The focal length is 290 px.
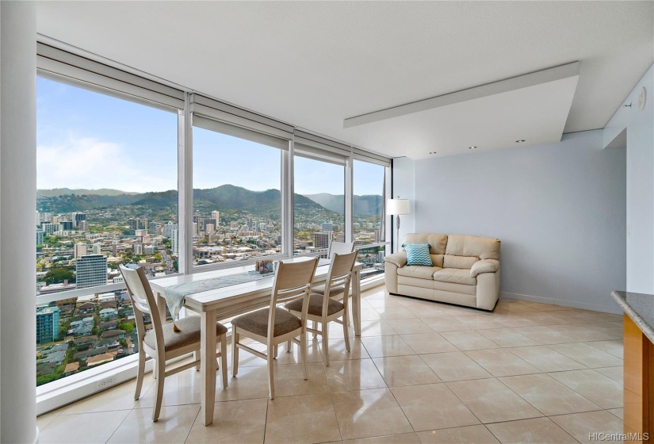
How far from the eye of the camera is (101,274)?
2.42 m

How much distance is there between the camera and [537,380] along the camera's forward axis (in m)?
2.38

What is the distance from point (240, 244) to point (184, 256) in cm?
73

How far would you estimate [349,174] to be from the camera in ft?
17.0

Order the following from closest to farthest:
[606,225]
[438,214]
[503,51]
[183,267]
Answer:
[503,51] < [183,267] < [606,225] < [438,214]

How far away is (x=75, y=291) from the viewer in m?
2.26

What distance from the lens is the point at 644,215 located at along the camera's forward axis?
8.30 feet

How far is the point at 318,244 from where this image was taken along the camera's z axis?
464 cm

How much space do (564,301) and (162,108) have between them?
5.84m

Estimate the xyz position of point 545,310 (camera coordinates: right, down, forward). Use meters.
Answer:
(3.12, 1.26, 4.20)

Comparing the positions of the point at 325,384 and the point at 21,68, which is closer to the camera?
the point at 21,68

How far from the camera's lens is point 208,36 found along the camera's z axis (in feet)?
6.59

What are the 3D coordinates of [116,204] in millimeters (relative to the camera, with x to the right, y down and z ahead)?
(-1843, -156, 2574)

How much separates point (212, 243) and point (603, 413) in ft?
11.5

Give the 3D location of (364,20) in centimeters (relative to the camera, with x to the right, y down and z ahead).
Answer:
(23, -125, 182)

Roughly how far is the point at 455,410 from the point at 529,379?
863 millimetres

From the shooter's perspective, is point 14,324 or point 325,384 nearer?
point 14,324

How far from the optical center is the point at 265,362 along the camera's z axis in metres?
2.74

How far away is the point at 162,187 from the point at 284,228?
1654mm

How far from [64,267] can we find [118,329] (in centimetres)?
67

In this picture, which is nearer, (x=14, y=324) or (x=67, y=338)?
(x=14, y=324)

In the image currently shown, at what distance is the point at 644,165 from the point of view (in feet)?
8.18

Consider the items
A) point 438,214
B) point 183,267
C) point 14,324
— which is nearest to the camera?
point 14,324
